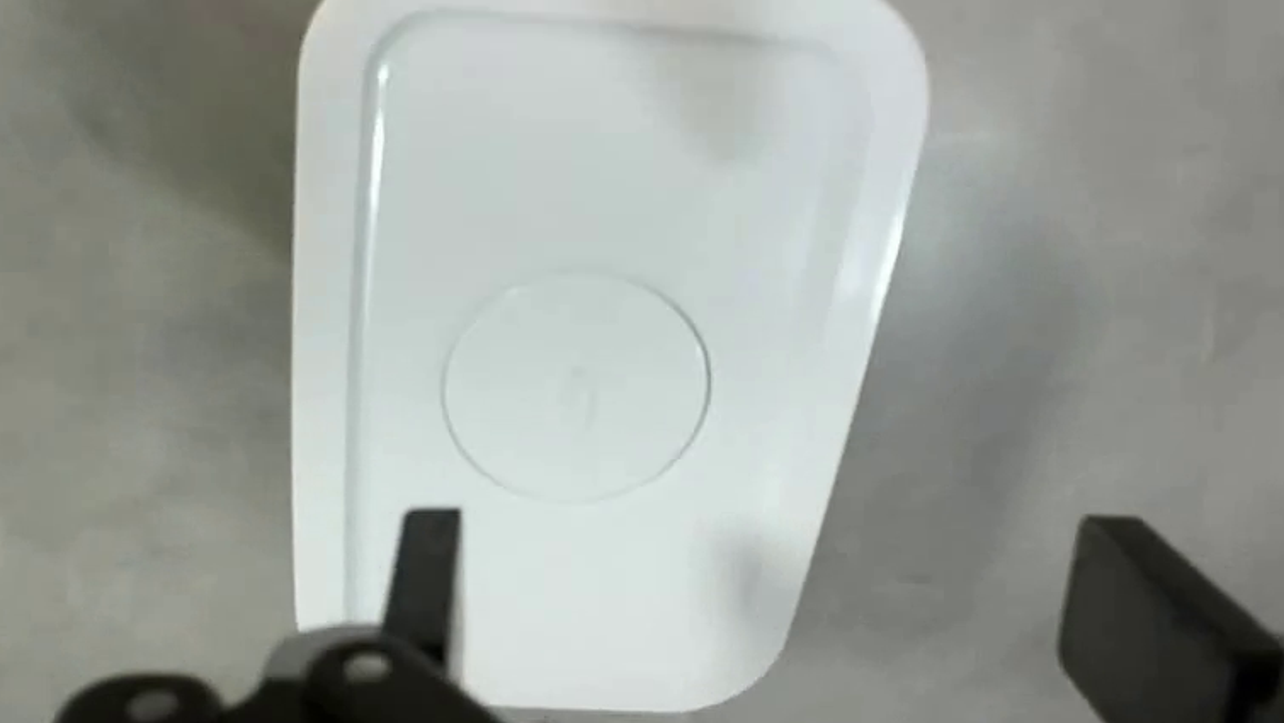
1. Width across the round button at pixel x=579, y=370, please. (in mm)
The width across the round button at pixel x=579, y=370 works out to 49 mm.
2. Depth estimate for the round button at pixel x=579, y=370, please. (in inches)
The depth of the round button at pixel x=579, y=370 is 9.0 in.
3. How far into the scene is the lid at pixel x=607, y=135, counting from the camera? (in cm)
The z-distance from the camera to the lid at pixel x=607, y=135 is 20.5 cm.
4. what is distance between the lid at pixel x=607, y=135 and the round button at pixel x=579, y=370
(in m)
The lid at pixel x=607, y=135 and the round button at pixel x=579, y=370 sit about 0.044 m from each other.
